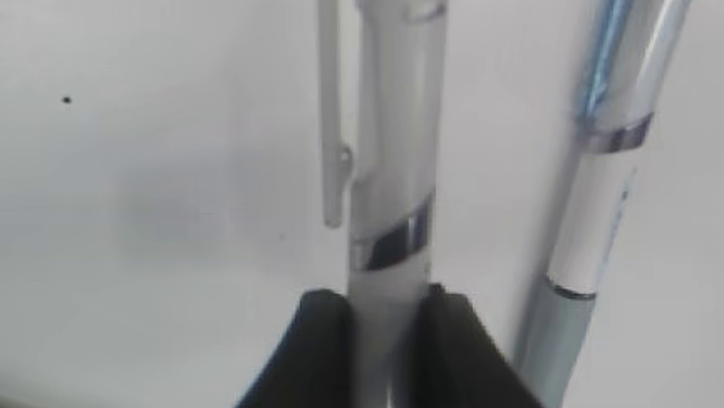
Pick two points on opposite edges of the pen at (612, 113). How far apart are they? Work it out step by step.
Actual size ≈ 1.4 cm
Endpoints: (582, 104), (649, 125)
Apparent size = √((649 − 582)² + (125 − 104)²) = 70 px
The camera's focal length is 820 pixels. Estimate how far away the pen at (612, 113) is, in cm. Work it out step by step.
Depth = focal length × actual size ÷ apparent size = 820 × 1.4 ÷ 70 = 16.4 cm
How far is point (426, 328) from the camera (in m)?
0.108
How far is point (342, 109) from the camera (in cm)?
16.4
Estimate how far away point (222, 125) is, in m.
0.161
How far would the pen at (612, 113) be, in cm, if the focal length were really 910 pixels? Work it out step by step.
Depth = focal length × actual size ÷ apparent size = 910 × 1.4 ÷ 70 = 18.2 cm
